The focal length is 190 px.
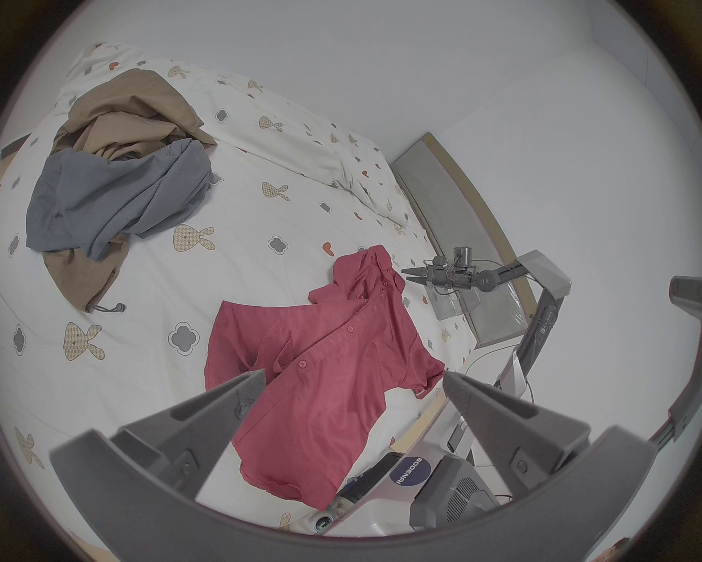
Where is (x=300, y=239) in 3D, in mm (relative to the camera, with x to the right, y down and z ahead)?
(-126, -106, 459)

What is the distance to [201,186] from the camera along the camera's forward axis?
27.1cm

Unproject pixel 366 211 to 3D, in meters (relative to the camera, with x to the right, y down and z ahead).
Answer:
(0.063, -0.291, 0.752)

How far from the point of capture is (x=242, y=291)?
1.028 feet

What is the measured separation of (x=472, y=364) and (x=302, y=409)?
2.931ft

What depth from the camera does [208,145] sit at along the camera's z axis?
0.359 meters

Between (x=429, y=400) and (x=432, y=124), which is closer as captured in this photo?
(x=429, y=400)

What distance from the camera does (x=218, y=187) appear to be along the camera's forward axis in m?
0.355

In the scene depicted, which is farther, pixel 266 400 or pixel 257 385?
pixel 266 400

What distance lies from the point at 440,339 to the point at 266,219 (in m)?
0.748

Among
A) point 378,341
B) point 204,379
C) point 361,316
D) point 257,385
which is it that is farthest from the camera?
point 378,341

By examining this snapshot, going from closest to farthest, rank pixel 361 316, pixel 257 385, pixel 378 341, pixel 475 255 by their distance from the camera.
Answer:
pixel 257 385
pixel 361 316
pixel 378 341
pixel 475 255

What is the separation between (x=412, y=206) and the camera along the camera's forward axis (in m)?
1.278

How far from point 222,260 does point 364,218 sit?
53.7cm

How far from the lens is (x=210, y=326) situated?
0.254 metres

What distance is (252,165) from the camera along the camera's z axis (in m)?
0.454

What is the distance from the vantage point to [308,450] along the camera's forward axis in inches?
9.92

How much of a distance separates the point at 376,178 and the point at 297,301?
78.5cm

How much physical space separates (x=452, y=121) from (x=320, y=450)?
1.917m

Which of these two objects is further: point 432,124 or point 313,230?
point 432,124

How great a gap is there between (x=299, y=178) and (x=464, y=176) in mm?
1121

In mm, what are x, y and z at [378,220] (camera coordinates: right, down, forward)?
(117, -267, 789)

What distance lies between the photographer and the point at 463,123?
41.55 inches
